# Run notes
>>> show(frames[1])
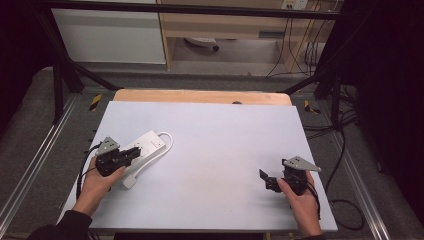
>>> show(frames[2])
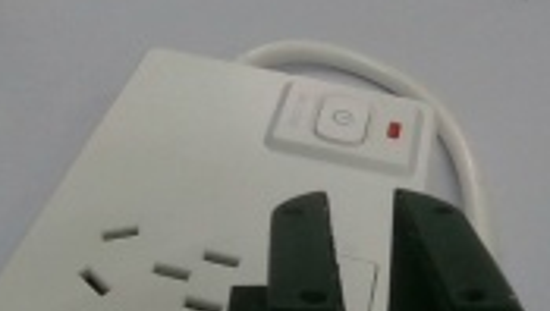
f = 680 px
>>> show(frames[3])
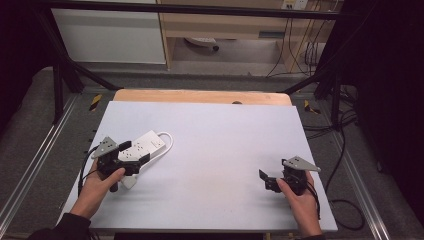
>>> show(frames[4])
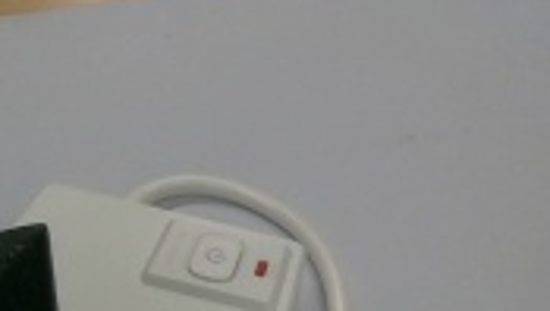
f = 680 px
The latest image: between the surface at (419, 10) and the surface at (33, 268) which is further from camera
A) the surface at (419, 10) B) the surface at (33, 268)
A)
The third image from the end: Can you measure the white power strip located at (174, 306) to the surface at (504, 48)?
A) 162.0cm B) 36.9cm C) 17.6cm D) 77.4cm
C)
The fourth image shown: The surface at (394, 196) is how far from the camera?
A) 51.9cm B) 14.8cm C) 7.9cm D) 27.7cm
D)
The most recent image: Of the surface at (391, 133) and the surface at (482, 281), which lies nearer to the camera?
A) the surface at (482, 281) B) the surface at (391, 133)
A)
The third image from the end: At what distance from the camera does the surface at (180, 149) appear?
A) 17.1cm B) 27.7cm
A)
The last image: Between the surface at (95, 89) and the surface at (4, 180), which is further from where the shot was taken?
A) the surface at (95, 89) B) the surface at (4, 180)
A)
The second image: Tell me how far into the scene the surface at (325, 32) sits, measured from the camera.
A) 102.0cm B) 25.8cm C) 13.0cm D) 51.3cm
B)
